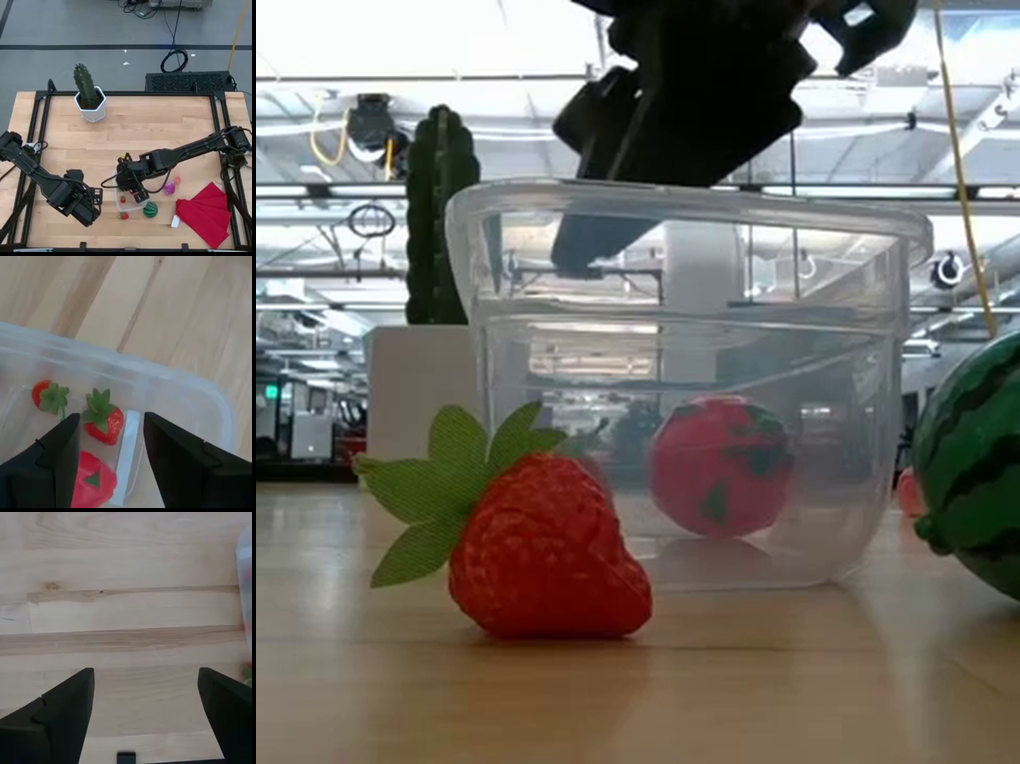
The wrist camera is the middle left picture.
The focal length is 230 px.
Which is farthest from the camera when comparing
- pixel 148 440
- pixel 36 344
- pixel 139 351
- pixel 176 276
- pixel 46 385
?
pixel 176 276

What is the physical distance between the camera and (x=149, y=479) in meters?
0.207

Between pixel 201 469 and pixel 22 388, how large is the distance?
173 mm

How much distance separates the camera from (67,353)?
0.126m

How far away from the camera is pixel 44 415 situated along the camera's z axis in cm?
19.5

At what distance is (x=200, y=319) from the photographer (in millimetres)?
246

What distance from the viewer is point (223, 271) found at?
0.263 meters

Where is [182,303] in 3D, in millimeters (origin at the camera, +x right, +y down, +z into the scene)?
(56, -80, 245)

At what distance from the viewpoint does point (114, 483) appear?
0.161 metres

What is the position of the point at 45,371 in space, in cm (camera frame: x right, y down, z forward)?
(-7.4, -1.0, 20.1)

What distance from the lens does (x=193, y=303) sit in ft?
0.814

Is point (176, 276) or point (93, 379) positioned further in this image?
point (176, 276)

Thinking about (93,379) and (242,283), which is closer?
(93,379)

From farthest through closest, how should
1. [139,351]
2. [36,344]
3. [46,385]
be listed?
[139,351] > [46,385] > [36,344]

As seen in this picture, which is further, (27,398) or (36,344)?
(27,398)

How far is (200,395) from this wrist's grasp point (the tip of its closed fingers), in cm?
6.1

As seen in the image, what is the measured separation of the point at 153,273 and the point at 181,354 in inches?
3.57

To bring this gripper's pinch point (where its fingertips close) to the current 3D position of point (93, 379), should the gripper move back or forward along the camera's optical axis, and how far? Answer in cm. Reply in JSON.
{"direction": "forward", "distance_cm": 10.0}

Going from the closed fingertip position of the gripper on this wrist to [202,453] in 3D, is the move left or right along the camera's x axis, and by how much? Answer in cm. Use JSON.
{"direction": "right", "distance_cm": 2.9}

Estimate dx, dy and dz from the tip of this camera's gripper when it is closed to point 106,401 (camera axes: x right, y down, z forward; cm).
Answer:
(-1.0, -0.2, 8.6)

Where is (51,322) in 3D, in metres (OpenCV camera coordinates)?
(-0.072, -0.058, 0.210)

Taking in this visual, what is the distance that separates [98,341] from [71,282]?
0.068 meters

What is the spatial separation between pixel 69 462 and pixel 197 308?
0.221 m

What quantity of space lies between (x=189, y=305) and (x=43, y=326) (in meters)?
0.150

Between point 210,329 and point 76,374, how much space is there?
145 mm

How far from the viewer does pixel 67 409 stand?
0.201m

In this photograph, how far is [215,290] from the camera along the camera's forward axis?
0.257 metres
